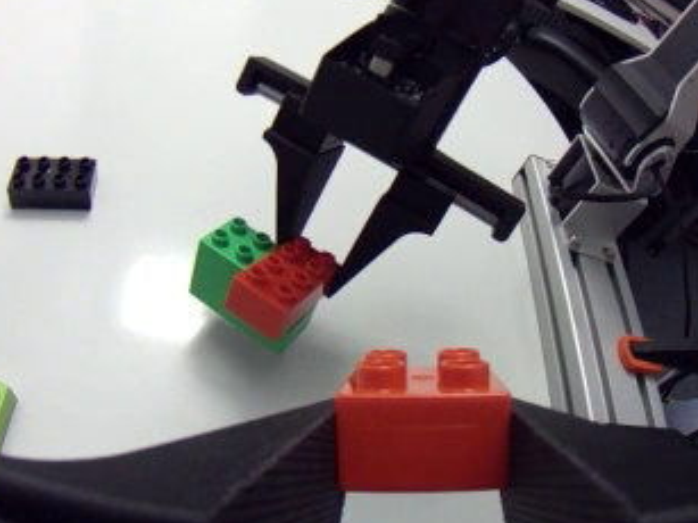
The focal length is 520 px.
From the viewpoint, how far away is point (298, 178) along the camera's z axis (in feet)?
0.84

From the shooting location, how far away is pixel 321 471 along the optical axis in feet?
0.27

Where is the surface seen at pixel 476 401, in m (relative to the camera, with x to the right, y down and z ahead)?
(0.022, 0.025, 0.087)

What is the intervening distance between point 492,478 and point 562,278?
12.24 inches

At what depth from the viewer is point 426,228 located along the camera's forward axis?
9.53 inches

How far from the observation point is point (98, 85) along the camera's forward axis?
40.2 centimetres

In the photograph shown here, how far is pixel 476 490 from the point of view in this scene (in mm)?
90

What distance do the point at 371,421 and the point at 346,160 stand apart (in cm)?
36.4

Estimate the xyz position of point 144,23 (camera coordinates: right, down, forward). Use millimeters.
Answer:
(-225, -249, 479)

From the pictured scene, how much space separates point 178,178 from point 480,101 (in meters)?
0.38

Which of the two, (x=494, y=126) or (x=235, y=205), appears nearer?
(x=235, y=205)

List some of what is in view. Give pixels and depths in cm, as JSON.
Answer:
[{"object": "small red brick", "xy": [426, 421], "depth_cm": 8.8}]

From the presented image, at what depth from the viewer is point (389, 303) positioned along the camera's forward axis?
0.35 metres

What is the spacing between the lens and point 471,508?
0.905 ft

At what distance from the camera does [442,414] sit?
0.287 ft

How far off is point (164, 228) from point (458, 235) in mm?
230

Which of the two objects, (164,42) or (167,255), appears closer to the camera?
(167,255)
